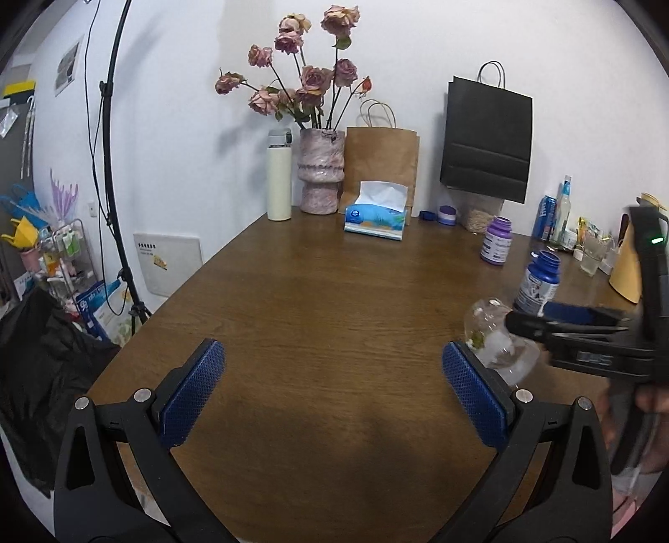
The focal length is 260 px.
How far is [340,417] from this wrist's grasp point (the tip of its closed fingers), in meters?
0.110

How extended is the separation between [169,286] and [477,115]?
1389 mm

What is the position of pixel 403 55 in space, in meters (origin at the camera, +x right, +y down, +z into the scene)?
(0.212, -0.633, 0.561)

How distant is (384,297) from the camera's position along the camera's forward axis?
0.358 m

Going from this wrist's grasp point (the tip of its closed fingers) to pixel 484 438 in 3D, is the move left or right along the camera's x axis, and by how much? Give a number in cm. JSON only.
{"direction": "right", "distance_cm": 5.3}

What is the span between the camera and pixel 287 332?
282 mm

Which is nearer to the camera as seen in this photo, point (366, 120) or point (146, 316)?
point (366, 120)

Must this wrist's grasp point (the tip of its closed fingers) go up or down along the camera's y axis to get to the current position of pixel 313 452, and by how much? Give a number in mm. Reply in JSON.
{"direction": "down", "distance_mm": 108}

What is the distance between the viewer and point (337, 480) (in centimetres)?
13.7

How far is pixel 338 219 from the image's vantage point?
67.9 cm

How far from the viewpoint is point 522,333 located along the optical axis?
148 millimetres

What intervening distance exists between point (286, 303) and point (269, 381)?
13.0cm

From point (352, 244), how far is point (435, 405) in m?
0.376

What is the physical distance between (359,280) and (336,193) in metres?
0.387

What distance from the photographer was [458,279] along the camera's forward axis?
41.9 cm

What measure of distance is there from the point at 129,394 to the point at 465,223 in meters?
0.849

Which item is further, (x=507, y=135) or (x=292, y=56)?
(x=292, y=56)

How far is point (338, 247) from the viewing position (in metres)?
0.508

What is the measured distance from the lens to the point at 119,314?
3.187 feet

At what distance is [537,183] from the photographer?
2.190 ft

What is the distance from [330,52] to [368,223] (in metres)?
0.561

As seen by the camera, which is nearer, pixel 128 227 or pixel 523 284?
pixel 523 284

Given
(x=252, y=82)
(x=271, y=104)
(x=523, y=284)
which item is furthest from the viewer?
(x=252, y=82)

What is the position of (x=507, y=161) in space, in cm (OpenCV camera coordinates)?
(48.2, -28.7, 54.6)

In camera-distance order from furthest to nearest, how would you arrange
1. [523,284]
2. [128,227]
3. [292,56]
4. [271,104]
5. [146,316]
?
1. [128,227]
2. [146,316]
3. [292,56]
4. [271,104]
5. [523,284]

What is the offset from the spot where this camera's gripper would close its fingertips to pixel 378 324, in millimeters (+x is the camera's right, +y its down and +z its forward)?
(55, 37, 173)

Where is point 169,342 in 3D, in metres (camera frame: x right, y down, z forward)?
(-0.186, 0.088, 0.243)
